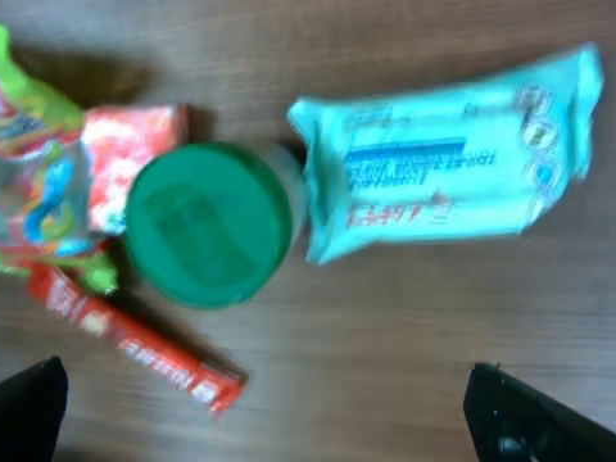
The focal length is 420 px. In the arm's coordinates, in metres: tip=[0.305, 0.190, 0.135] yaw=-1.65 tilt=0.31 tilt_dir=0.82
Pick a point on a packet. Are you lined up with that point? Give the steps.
Packet: pixel (444, 162)
Going straight down, the gripper lands at: (323, 248)
Offset right in the picture ≈ 0.050 m
Offset up in the picture ≈ 0.043 m
Picture right, in the arm's axes = (cos(yaw), sin(yaw)) = (cos(-1.65), sin(-1.65)) = (-0.079, -0.997)
Picture up, in the arm's axes = (-sin(yaw), cos(yaw)) = (0.997, -0.079)
Move = offset right × picture right + offset up × picture up = 0.050 × (-0.079, -0.997) + 0.043 × (0.997, -0.079) = (0.039, -0.053) m
Target = tip + move = (0.305, 0.190) + (0.039, -0.053) = (0.344, 0.137) m
Distance to move = √(0.039² + (-0.053)²) = 0.066 m
Lined up (within 0.02 m)? 0.066 ≥ 0.02, so no
